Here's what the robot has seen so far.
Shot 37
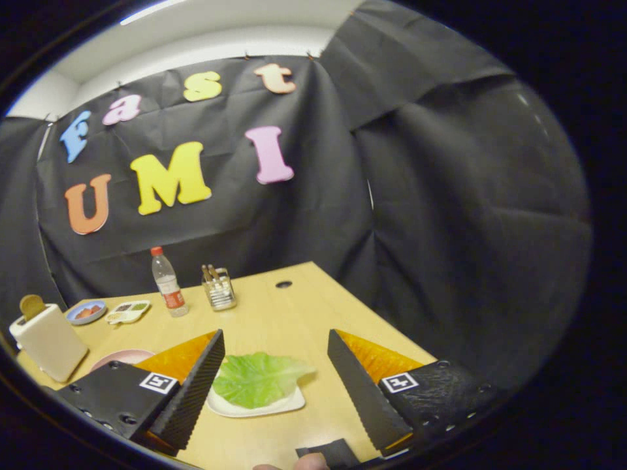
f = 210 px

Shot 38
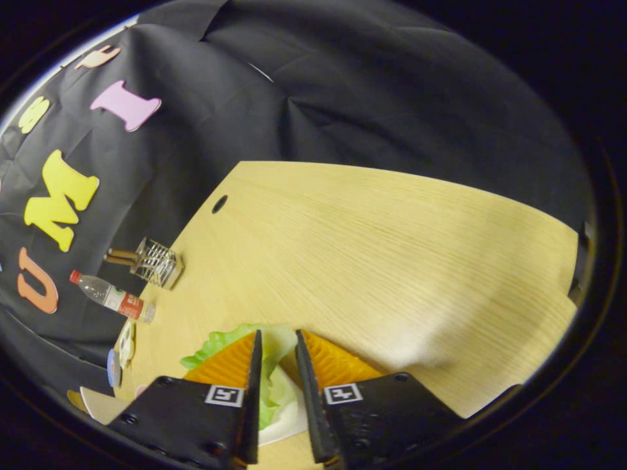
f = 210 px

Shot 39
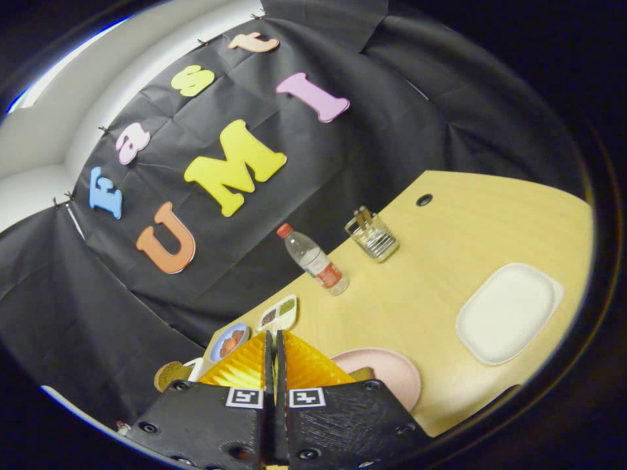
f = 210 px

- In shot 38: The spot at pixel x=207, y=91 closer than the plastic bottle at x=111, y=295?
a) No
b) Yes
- a
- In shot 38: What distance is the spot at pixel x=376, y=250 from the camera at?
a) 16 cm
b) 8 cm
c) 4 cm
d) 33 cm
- a
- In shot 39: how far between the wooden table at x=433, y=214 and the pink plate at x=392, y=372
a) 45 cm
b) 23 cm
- a
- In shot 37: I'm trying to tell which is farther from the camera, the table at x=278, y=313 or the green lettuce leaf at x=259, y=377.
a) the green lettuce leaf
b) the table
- b
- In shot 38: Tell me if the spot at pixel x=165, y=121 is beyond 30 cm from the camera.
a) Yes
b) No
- a
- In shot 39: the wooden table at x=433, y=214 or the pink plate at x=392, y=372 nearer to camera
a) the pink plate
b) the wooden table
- a
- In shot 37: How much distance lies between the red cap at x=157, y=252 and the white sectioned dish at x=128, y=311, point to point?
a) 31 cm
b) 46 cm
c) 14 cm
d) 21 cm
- a
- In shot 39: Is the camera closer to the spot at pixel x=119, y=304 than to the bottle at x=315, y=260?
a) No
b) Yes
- a
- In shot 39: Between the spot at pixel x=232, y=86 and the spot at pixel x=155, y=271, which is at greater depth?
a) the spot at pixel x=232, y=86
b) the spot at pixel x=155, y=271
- b
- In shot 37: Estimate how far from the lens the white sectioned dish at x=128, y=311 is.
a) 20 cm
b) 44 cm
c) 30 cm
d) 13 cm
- b
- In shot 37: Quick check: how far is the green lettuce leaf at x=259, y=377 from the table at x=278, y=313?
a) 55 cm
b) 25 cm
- b
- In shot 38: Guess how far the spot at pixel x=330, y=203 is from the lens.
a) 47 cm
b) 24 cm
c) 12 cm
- b
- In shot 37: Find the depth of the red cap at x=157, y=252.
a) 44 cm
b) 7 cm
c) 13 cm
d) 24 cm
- a
